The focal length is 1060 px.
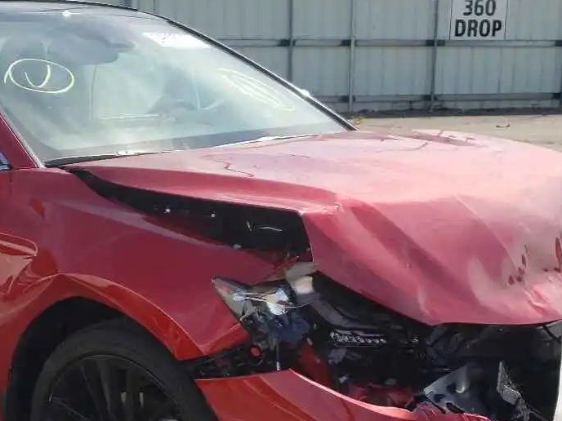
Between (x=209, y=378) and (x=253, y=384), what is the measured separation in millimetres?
126

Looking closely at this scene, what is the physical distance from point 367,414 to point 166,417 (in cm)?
62

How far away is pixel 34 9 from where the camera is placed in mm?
3970

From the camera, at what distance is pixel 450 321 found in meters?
2.47

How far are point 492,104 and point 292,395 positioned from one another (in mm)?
21470

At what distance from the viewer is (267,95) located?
13.8 feet

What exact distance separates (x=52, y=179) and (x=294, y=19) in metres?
18.6

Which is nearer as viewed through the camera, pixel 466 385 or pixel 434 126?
pixel 466 385

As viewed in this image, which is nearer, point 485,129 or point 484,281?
point 484,281

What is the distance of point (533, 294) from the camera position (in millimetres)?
2673

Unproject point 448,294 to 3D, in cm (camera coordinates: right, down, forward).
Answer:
(38, 20, 252)

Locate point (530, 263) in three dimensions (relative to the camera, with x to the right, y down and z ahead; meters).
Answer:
(0.62, 0.14, 2.75)

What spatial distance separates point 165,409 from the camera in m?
2.73

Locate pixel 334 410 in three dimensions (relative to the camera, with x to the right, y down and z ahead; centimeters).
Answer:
(12, 45, 239)

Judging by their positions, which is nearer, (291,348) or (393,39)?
(291,348)

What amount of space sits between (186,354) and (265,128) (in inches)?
57.1

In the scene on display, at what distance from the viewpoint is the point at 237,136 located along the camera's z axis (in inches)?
146

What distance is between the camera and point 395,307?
246 cm

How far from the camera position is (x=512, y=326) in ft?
8.69

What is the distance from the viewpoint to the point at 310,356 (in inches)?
97.9

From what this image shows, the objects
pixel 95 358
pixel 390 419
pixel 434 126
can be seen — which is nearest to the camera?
pixel 390 419

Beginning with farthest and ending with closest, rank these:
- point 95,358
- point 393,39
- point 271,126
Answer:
point 393,39, point 271,126, point 95,358

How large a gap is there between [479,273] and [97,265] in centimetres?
97
